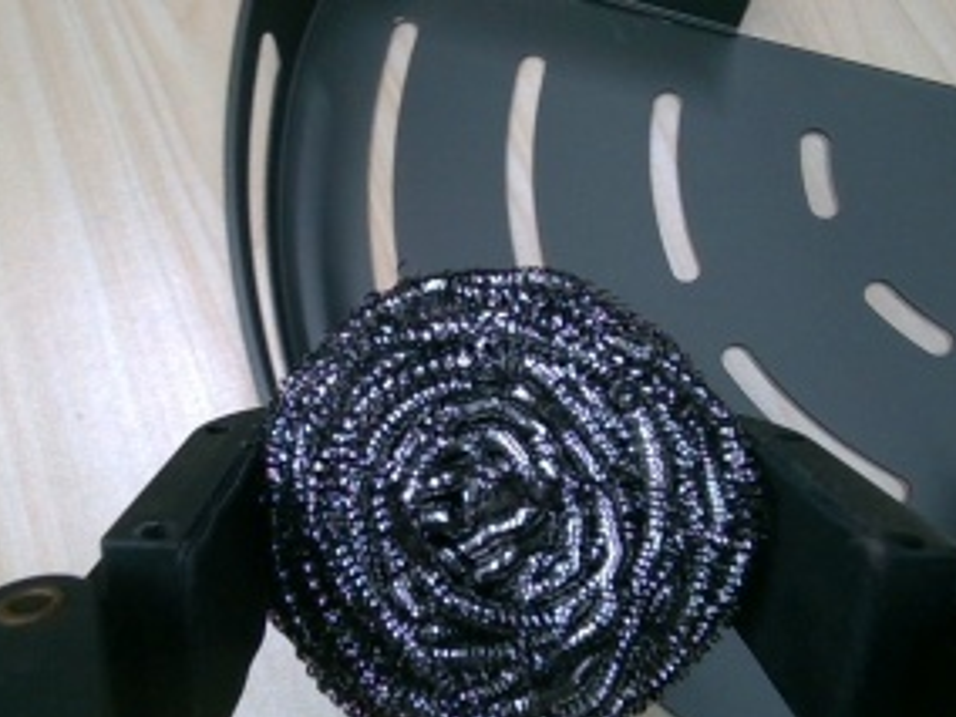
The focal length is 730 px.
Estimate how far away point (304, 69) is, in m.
0.22
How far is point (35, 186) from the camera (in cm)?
22.8
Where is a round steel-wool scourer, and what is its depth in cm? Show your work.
Position in the image: (513, 466)
Edge pixels: (321, 688), (668, 340)
Size in the image = √((668 - 321)² + (688 - 340)²) = 491 px
Physical size ≈ 5.4 cm
Distance from the camera = focal length · physical size / size in the image = 730 · 5.4 / 491 = 8.0 cm
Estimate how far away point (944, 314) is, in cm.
18.7
